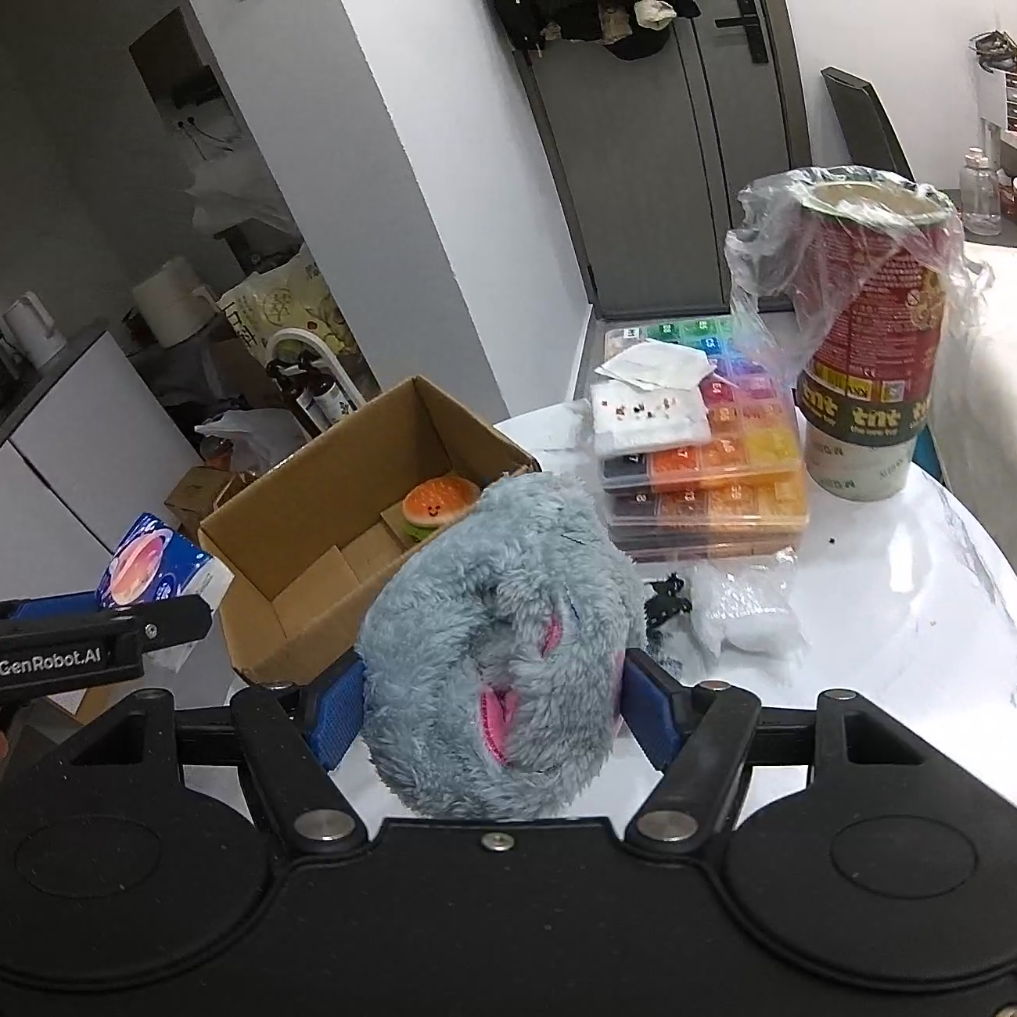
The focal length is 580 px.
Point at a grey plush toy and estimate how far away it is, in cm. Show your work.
Location: (491, 648)
Edges: (413, 556), (601, 766)
Apparent span = √((601 - 413)² + (766 - 556)²) = 282 px
True span ≈ 6.4 cm
Distance = focal length · true span / apparent span = 580 · 6.4 / 282 = 13.2 cm
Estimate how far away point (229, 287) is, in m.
1.886
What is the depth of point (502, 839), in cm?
5.6
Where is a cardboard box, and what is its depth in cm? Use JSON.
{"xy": [309, 545], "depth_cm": 43.9}
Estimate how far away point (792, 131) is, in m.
1.229
